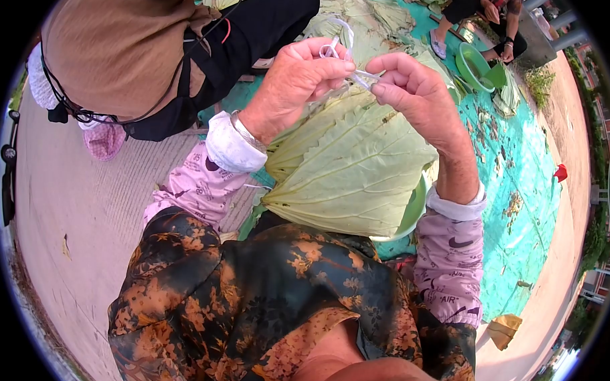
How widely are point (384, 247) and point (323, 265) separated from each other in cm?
61.5

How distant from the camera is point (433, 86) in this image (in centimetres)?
14.5

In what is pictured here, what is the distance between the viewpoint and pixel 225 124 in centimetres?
19.7

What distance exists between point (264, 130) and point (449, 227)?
25.0 cm

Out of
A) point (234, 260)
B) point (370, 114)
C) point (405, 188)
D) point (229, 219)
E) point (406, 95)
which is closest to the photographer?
point (406, 95)

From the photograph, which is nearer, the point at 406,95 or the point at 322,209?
the point at 406,95

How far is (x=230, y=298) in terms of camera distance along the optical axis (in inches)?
6.47

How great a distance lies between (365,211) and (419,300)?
0.196 metres

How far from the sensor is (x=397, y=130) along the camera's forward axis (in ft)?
0.973

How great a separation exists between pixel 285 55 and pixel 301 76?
0.110ft

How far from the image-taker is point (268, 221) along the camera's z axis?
17.41 inches

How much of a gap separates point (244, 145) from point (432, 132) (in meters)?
0.189

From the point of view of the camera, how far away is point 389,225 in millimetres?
402

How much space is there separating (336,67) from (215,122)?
14.1 cm

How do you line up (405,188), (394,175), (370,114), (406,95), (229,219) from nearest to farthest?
(406,95) → (370,114) → (394,175) → (405,188) → (229,219)

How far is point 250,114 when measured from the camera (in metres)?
0.189

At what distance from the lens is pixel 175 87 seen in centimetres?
30.0

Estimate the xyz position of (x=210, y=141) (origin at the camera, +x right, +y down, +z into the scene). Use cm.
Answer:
(-10.5, -5.4, 20.5)

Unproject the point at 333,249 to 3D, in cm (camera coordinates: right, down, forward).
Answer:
(3.7, 7.6, 25.6)

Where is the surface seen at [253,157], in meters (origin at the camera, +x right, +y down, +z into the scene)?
(-0.057, -0.036, 0.221)

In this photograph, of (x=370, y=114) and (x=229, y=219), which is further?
(x=229, y=219)

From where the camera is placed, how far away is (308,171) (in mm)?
324

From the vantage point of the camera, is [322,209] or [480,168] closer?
[322,209]
